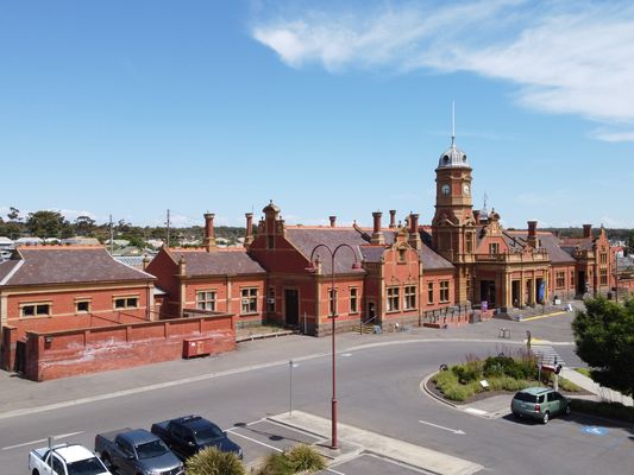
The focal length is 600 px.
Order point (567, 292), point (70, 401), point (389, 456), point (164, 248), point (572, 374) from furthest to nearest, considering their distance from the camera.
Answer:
1. point (567, 292)
2. point (164, 248)
3. point (572, 374)
4. point (70, 401)
5. point (389, 456)

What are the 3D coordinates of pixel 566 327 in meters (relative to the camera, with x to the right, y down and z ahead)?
(22.49, 8.09, 53.52)

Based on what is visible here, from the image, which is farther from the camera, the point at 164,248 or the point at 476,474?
the point at 164,248

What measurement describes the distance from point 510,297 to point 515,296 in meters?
2.34

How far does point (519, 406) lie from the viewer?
25.6m

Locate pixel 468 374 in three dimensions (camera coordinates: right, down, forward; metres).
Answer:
(7.99, 7.27, 31.44)

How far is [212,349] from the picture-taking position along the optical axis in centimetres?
3858

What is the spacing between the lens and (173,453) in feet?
63.6

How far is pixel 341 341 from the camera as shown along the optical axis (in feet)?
145

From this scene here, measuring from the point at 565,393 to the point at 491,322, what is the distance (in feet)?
80.0

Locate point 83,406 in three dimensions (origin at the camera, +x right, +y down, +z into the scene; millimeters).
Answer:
(-10634, 7735, 27188)

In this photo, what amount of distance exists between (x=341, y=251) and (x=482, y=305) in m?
16.2

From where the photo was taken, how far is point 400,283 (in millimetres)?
50603

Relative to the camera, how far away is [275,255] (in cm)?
4985

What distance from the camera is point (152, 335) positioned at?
36123mm

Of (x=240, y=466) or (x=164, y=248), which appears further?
(x=164, y=248)

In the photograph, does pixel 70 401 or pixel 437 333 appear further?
pixel 437 333

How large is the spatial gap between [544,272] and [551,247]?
34.4 ft

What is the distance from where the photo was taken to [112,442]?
1974 cm

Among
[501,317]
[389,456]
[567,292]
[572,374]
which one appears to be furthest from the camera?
[567,292]

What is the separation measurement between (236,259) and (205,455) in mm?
33015

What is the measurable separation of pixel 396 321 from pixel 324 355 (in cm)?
1321

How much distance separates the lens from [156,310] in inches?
1815
